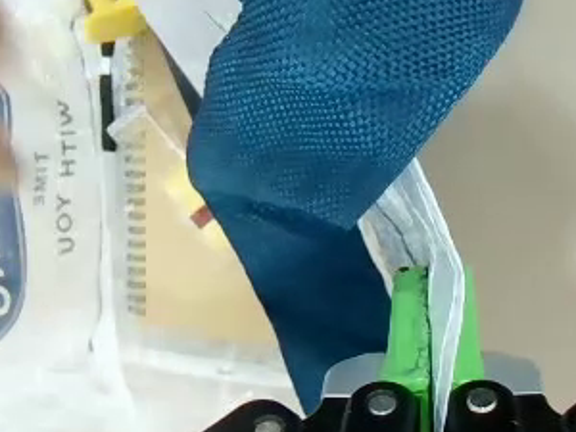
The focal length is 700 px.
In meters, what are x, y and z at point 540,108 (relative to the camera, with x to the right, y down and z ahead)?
(0.125, -0.052, 0.328)

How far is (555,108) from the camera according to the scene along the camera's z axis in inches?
12.82

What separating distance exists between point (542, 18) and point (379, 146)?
0.792 feet

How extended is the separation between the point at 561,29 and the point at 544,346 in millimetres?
164

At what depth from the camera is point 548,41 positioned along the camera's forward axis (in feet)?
1.057

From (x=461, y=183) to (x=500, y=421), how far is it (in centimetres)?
26.2

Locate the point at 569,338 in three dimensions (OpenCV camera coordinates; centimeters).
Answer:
(14.4, 6.7, 34.0)

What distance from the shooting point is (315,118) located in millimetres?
123

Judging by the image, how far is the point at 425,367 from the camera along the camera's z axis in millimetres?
115

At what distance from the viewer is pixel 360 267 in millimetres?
151

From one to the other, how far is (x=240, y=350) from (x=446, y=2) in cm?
29.4

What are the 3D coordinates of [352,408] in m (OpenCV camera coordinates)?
(0.009, 0.029, 0.101)

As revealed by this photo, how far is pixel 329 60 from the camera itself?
0.376ft

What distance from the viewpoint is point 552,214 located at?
334 millimetres

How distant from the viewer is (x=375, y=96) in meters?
0.118

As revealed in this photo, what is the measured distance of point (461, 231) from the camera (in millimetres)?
349
